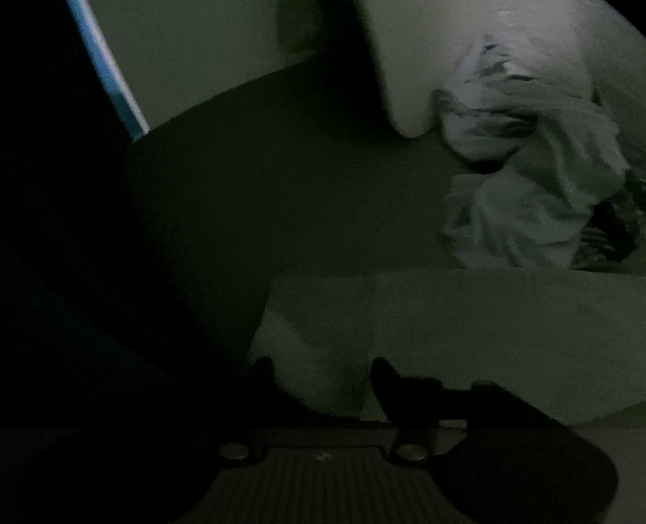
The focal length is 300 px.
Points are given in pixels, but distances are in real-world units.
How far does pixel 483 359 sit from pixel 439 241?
9.9cm

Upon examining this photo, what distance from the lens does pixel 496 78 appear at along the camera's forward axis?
262mm

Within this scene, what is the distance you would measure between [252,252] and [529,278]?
21.9 cm

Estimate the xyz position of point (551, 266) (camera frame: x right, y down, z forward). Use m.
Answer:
(0.173, -0.016, 0.187)

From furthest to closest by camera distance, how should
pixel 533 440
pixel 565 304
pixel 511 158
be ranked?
pixel 511 158 → pixel 565 304 → pixel 533 440

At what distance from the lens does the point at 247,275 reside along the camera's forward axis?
23.1cm

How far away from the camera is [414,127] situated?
294 mm

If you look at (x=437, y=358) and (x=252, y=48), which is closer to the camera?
(x=437, y=358)

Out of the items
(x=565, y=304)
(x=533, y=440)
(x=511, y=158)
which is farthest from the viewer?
(x=511, y=158)

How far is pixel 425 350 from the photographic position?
17.9 centimetres

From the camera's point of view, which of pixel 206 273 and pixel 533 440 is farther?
pixel 206 273

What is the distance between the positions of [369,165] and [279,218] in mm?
108

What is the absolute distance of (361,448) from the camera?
61 millimetres

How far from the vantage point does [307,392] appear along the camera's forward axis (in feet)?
0.579

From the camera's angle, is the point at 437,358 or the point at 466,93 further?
the point at 466,93

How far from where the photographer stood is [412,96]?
0.866ft

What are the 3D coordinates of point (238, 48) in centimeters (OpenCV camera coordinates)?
(-9.8, -25.9, 23.9)

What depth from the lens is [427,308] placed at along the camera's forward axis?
0.194m

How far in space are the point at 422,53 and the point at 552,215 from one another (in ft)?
0.691

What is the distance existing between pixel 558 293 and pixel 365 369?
15.4cm

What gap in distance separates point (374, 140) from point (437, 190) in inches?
4.16

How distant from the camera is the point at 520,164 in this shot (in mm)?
221

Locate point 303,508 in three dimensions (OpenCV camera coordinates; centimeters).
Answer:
(-0.4, 4.0, 4.3)
